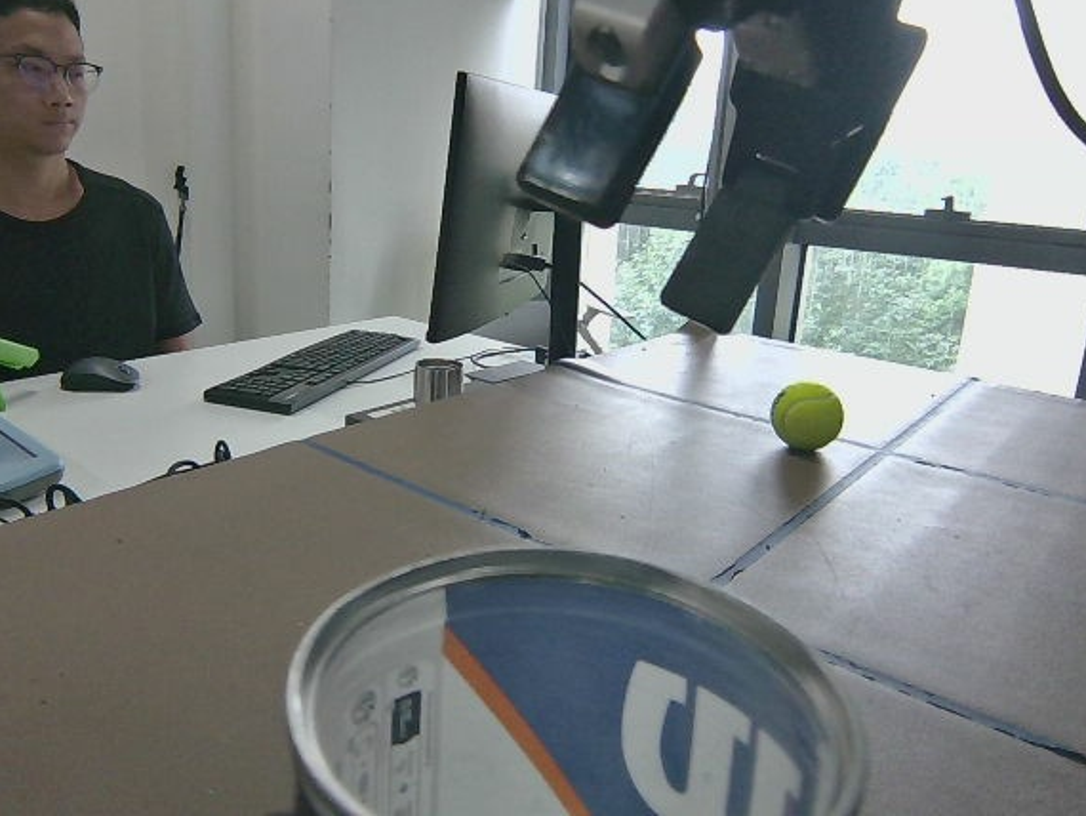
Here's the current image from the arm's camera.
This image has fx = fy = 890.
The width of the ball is 6.5 cm.
